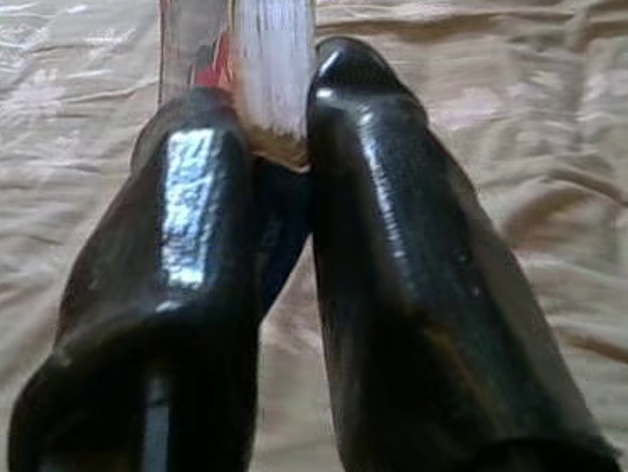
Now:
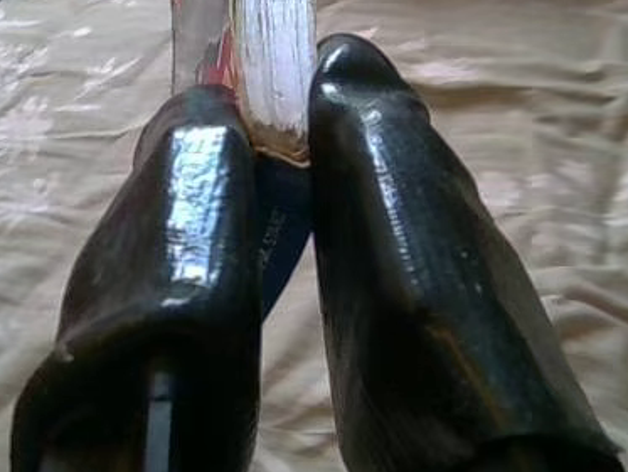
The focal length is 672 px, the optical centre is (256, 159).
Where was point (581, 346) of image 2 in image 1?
[567, 216]
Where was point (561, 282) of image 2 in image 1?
[546, 166]
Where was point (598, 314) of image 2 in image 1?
[580, 188]
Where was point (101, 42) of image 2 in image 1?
[98, 16]
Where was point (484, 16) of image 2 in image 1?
out of view
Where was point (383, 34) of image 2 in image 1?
out of view
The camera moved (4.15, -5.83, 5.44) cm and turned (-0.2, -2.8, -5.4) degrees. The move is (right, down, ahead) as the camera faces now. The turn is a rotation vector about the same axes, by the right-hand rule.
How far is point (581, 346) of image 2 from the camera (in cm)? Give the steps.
In image 1: (567, 216)
Lens distortion: small
Without the rotation = (567, 216) rotated by (0.2, 2.8, 5.4) degrees = (601, 246)
Disparity in y = 246 - 346 = -100 px
Pixels from centre = 246 - 159 = 87 px
Depth = (focal length × move down - pixels from centre × move ahead) / disparity = (672 × (-5.83) - 87 × 5.44) / (-100) = (-3917.76 - 473.28) / (-100) = -4391.04 / (-100) = 43.9 cm
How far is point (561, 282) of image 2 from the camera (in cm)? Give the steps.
In image 1: (546, 166)
Lens distortion: small
Without the rotation = (546, 166) rotated by (0.2, 2.8, 5.4) degrees = (584, 193)
Disparity in y = 193 - 282 = -89 px
Pixels from centre = 193 - 159 = 34 px
Depth = (focal length × move down - pixels from centre × move ahead) / disparity = (672 × (-5.83) - 34 × 5.44) / (-89) = (-3917.76 - 184.96) / (-89) = -4102.72 / (-89) = 46.1 cm
